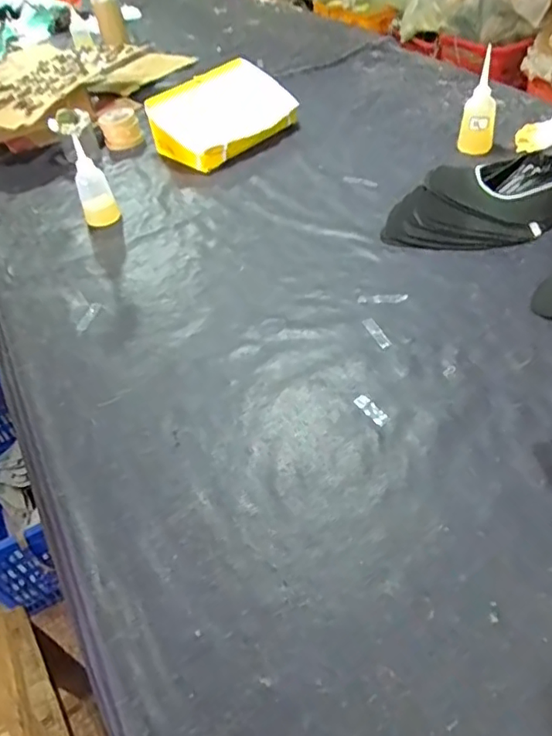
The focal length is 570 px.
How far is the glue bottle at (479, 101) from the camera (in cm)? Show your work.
Edges: (490, 43), (467, 154)
Real span ≈ 21.7 cm
Span in pixels = √((490 − 467)² + (154 − 43)²) = 113 px
Distance from the camera = focal length × real span ÷ span in pixels = 570 × 21.7 ÷ 113 = 109.5 cm
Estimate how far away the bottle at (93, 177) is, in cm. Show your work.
Edges: (73, 133), (110, 225)
Real span ≈ 19.1 cm
Span in pixels = √((110 − 73)² + (225 − 133)²) = 99 px
Distance from the camera = focal length × real span ÷ span in pixels = 570 × 19.1 ÷ 99 = 110.0 cm
